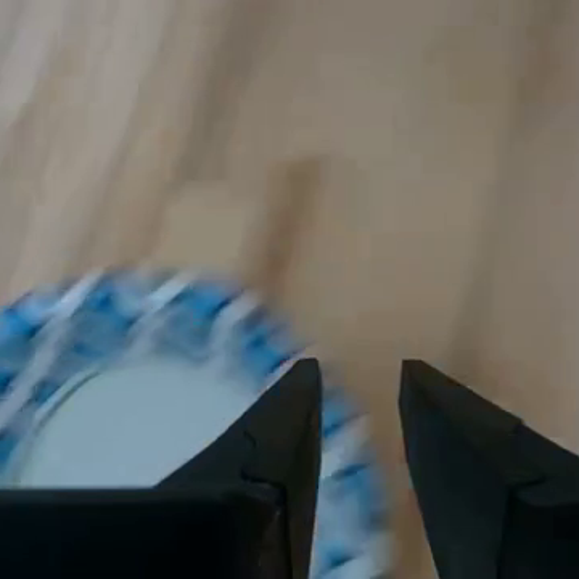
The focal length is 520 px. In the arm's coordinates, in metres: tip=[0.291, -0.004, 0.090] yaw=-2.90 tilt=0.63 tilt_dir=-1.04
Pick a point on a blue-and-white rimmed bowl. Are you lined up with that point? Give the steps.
Blue-and-white rimmed bowl: pixel (127, 356)
Spot straight below the gripper: (401, 404)
Error right in the picture ≈ -0.109 m
Error up in the picture ≈ 0.020 m
Picture right, in the arm's axes = (cos(yaw), sin(yaw)) = (cos(-2.90), sin(-2.90)) = (-0.971, -0.239)
Picture up, in the arm's axes = (-sin(yaw), cos(yaw)) = (0.239, -0.971)
Move = error right · picture right + error up · picture up = -0.109 · (-0.971, -0.239) + 0.020 · (0.239, -0.971) = (0.111, 0.007) m
New position = tip + move = (0.291, -0.004) + (0.111, 0.007) = (0.402, 0.003) m
Distance to move = √(0.111² + 0.007²) = 0.111 m
Lined up (within 0.02 m)? 0.111 ≥ 0.02, so no
